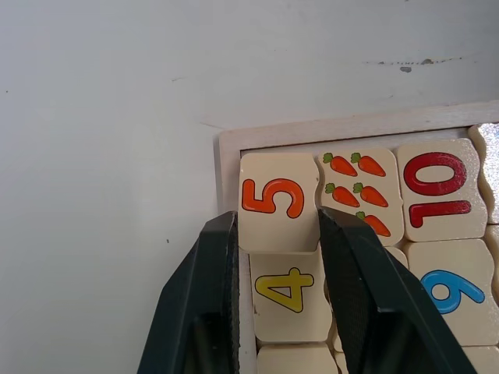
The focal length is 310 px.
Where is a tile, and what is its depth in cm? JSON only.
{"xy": [444, 206], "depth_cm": 10.7}
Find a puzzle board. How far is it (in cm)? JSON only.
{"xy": [341, 138], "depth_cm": 11.7}
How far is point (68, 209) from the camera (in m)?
0.129
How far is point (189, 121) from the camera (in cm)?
12.6
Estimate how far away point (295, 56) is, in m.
0.123
